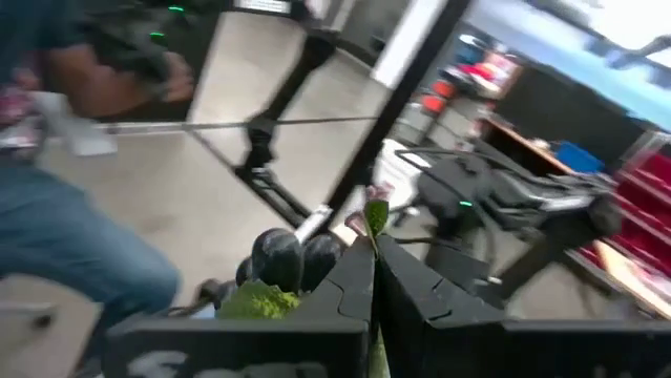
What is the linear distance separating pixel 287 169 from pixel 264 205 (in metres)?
0.554

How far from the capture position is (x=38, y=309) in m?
1.113

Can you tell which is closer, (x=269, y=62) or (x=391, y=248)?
(x=391, y=248)

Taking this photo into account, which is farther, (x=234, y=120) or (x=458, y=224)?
(x=234, y=120)

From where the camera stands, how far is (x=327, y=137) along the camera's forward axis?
3.679m

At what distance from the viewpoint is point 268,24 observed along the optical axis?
234.25 inches

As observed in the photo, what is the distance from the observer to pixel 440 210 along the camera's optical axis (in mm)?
365

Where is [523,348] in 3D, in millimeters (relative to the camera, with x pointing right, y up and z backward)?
(19, -16, -34)

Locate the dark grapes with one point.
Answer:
[281,256]

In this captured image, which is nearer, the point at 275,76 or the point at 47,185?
the point at 47,185

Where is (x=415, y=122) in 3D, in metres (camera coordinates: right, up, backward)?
(0.609, 0.508, -2.588)

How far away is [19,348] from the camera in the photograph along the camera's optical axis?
3.541ft

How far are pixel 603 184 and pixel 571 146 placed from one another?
3801mm

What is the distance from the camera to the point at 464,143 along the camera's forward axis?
2.553 meters

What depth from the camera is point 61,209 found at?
2.410 ft

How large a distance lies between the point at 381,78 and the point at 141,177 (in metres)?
4.573

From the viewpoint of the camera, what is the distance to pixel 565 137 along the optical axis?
3.784m

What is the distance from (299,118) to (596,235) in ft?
11.013
